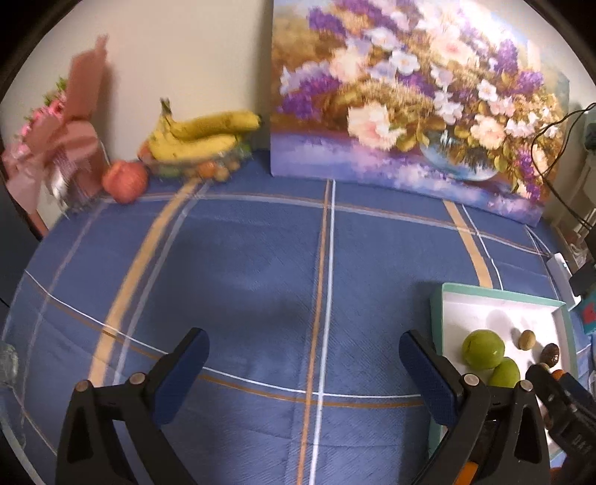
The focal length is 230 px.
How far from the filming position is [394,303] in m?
0.213

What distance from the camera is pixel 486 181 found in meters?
0.285

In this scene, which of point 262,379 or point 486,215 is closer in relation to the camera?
point 262,379

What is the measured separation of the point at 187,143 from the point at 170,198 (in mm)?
95

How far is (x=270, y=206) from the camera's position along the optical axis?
295 millimetres

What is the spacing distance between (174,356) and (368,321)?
0.562ft

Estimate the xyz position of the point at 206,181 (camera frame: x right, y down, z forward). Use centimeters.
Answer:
(-15.6, -13.4, 33.8)

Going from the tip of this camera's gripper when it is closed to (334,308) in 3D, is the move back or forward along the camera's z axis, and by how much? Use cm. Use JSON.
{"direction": "forward", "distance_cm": 8.0}

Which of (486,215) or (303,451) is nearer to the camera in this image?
(303,451)

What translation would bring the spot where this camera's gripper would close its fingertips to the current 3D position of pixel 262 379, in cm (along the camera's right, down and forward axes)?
(-3.2, 6.3, 4.0)

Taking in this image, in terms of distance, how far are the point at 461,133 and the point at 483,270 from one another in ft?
0.694

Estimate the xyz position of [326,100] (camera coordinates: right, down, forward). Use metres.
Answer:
(0.034, -0.224, 0.259)

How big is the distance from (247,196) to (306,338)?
0.214 metres

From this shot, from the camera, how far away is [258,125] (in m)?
0.296

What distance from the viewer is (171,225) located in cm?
27.5

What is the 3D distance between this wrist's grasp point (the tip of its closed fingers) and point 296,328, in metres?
0.073

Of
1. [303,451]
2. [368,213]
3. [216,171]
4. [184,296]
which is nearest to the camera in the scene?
[303,451]

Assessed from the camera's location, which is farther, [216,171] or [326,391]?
[216,171]

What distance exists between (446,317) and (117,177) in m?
0.518

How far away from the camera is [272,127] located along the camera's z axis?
293 millimetres

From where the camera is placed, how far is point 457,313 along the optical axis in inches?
7.95

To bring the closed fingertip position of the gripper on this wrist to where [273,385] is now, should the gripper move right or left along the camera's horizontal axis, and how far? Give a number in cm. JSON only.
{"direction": "left", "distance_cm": 2.3}

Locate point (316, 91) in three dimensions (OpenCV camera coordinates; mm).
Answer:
(20, -236, 252)

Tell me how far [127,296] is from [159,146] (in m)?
0.252

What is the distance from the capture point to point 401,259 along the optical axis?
0.246 m

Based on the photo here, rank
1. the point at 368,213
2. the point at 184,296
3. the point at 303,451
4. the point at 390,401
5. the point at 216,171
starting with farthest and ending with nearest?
1. the point at 216,171
2. the point at 368,213
3. the point at 184,296
4. the point at 390,401
5. the point at 303,451

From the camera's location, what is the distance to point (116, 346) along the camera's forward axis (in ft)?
0.563
